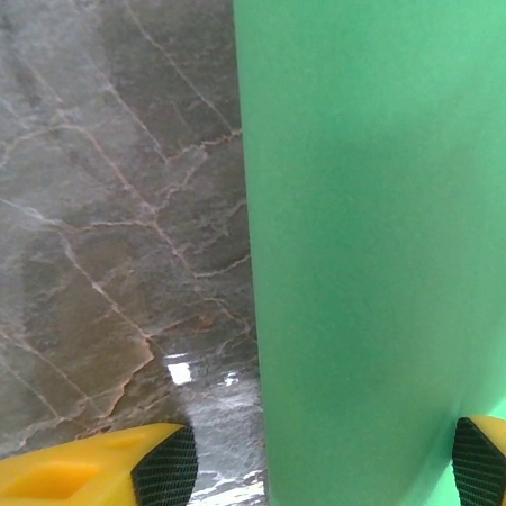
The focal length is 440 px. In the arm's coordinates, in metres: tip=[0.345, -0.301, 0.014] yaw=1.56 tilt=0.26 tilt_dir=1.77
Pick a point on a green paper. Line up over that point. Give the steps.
Green paper: pixel (457, 157)
Spot straight below the gripper: (320, 433)
Error right in the picture ≈ 0.026 m
Error up in the picture ≈ 0.056 m
Picture right, in the arm's axes = (cos(yaw), sin(yaw)) = (cos(1.56), sin(1.56)) = (0.011, 1.000)
Picture up, in the arm's axes = (-sin(yaw), cos(yaw)) = (-1.000, 0.011)
Move = error right · picture right + error up · picture up = 0.026 · (0.011, 1.000) + 0.056 · (-1.000, 0.011) = (-0.056, 0.027) m
New position = tip + move = (0.345, -0.301) + (-0.056, 0.027) = (0.289, -0.274) m
Distance to move = √((-0.056)² + 0.027²) = 0.062 m
Lined up before the move (within 0.02 m)? 0.062 ≥ 0.02, so no
